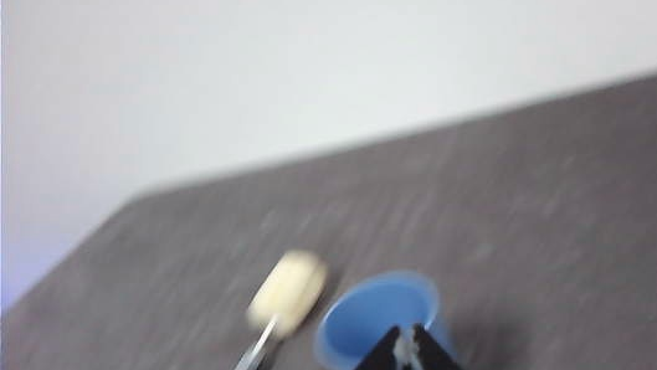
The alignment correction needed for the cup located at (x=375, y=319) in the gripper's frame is 2.2 cm to the left and 13.5 cm down.
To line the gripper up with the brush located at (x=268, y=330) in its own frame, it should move 13.4 cm to the left and 21.5 cm down.
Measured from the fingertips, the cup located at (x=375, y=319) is 27.7 cm away.
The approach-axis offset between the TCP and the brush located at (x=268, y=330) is 35.8 cm.
